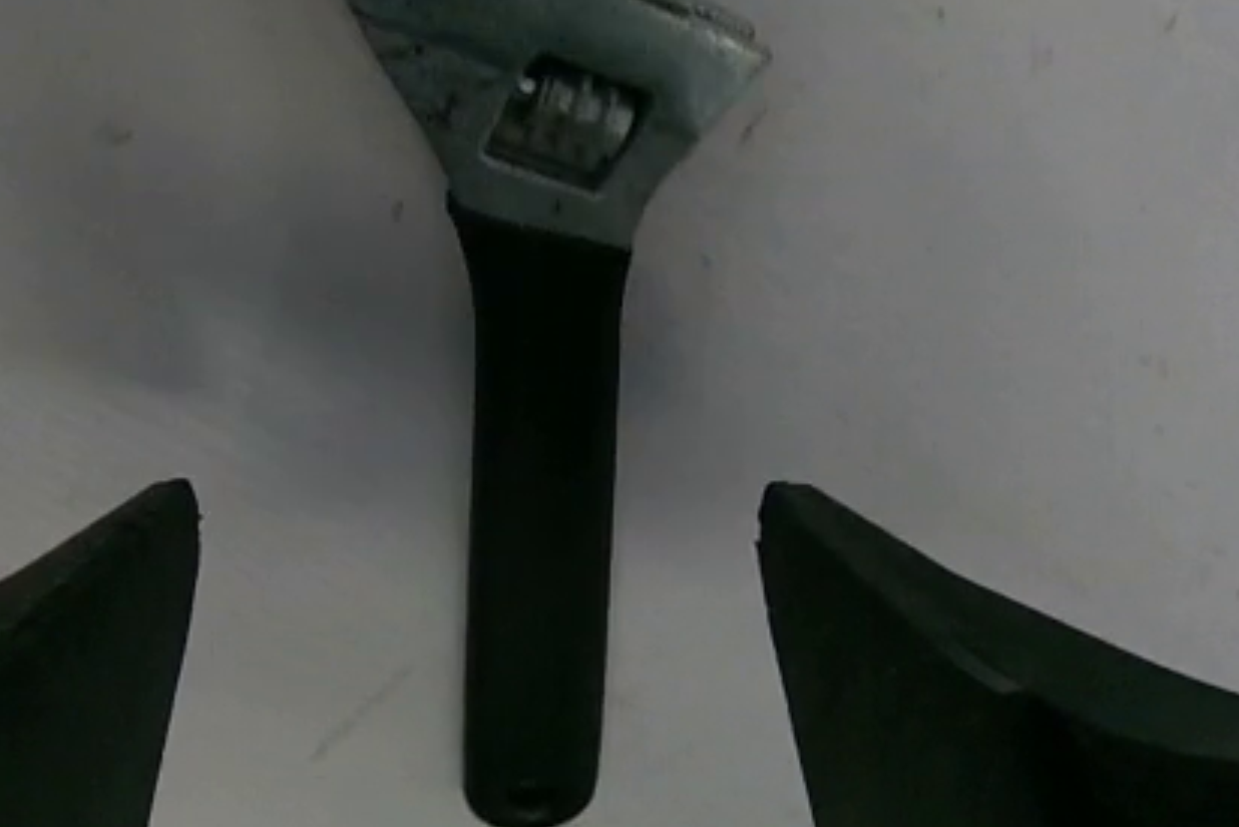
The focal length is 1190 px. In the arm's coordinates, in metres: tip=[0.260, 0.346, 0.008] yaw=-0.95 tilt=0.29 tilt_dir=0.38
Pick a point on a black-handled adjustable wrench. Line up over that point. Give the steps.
Black-handled adjustable wrench: pixel (533, 353)
Going straight down, the gripper lands at: (463, 415)
Error right in the picture: about 0.009 m
Error up in the picture: about 0.013 m
Picture right, in the arm's axes = (cos(yaw), sin(yaw)) = (cos(-0.95), sin(-0.95)) = (0.582, -0.813)
Picture up, in the arm's axes = (-sin(yaw), cos(yaw)) = (0.813, 0.582)
Move = error right * picture right + error up * picture up = 0.009 * (0.582, -0.813) + 0.013 * (0.813, 0.582) = (0.016, 0.000) m
New position = tip + move = (0.260, 0.346) + (0.016, 0.000) = (0.276, 0.346) m
Length of the move = sqrt(0.016^2 + 0.000^2) = 0.016 m
Lined up already (within 0.02 m)? 0.016 < 0.02, so yes
